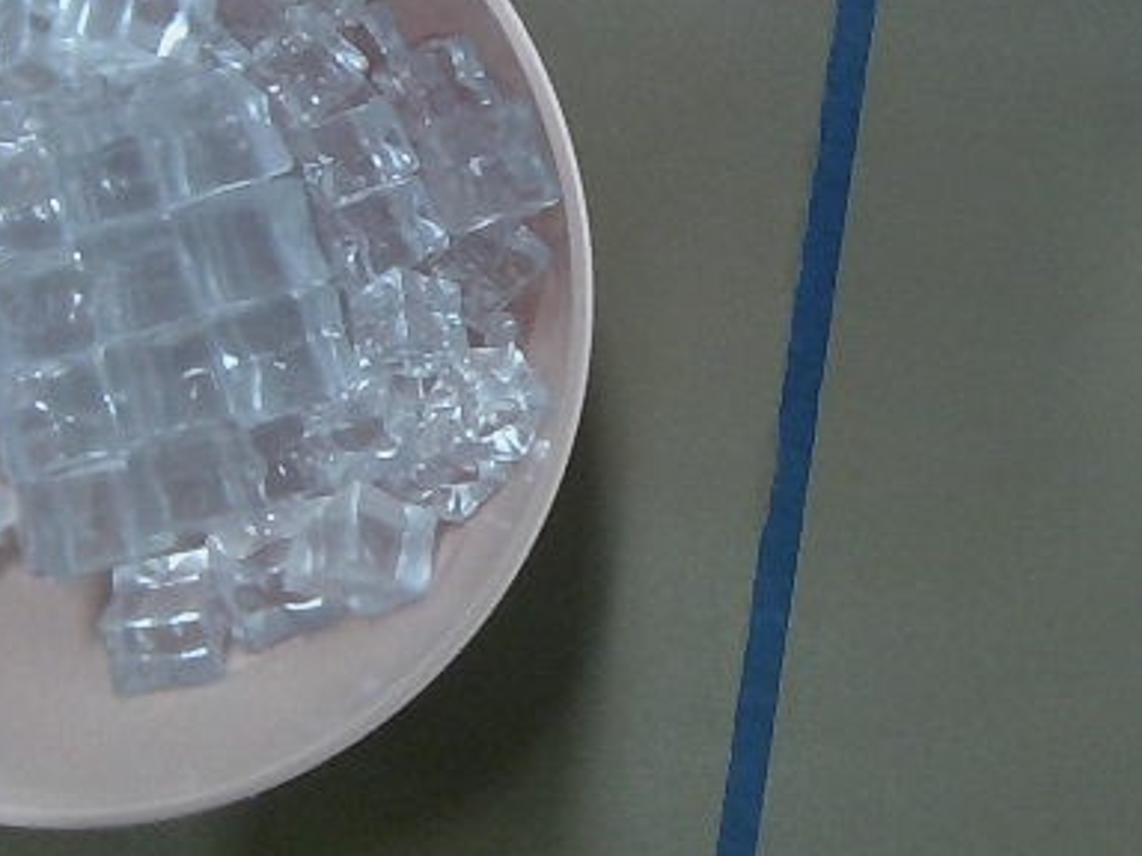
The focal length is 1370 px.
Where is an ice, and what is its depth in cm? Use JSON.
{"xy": [162, 625], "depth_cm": 30.3}
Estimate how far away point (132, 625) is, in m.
0.30
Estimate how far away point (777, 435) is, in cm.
34.8
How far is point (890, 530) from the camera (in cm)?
34.9
